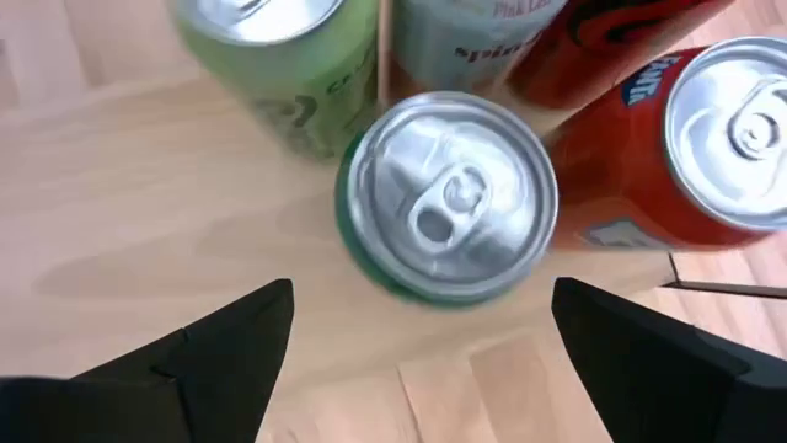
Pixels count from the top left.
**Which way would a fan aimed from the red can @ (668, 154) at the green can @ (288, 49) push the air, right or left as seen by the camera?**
Left.

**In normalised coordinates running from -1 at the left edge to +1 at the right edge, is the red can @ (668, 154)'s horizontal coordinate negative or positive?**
Positive.

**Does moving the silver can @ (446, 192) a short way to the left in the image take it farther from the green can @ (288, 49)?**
No.

